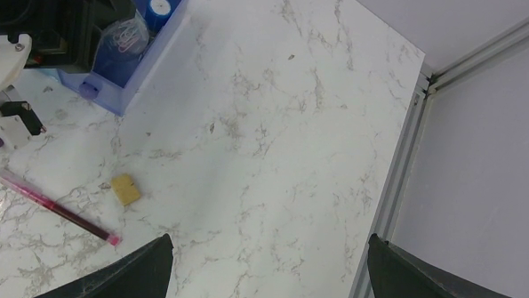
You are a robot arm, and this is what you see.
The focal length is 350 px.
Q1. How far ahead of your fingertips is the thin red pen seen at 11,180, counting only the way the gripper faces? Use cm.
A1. 17.0 centimetres

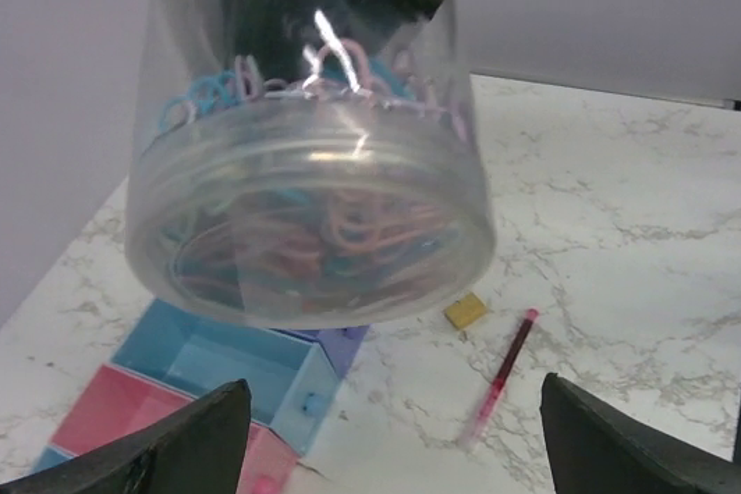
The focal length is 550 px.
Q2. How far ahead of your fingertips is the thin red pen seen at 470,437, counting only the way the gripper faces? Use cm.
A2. 13.3 centimetres

